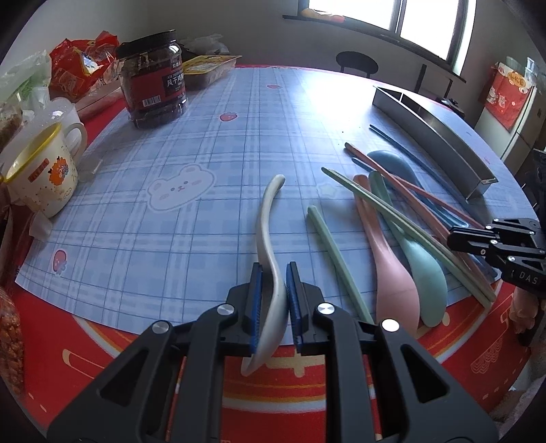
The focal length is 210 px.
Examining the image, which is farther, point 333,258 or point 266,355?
point 333,258

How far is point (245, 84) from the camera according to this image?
0.356m

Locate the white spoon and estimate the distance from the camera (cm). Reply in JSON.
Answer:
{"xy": [277, 301], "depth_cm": 10.3}

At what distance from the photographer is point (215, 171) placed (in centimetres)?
19.4

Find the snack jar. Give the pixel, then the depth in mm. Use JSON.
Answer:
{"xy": [154, 78], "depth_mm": 197}

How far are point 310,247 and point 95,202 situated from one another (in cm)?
22.0

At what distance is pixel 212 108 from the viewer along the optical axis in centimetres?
28.1

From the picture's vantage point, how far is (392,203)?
17.3 centimetres

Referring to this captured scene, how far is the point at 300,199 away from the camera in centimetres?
17.7

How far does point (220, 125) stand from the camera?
0.818 ft

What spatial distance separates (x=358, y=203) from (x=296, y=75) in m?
0.419

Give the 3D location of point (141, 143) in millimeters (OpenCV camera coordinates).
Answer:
(-174, -100, 225)

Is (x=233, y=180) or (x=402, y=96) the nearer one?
(x=233, y=180)

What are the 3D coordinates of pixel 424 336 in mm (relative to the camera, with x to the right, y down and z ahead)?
(113, 88, 107)

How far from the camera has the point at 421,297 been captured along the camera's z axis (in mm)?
115

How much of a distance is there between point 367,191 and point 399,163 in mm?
76

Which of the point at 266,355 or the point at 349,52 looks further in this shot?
the point at 349,52

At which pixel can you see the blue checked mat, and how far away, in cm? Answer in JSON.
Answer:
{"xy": [191, 143], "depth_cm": 22.2}

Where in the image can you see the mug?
(44, 174)

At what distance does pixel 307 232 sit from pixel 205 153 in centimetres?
13.8

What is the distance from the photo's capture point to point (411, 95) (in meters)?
0.491
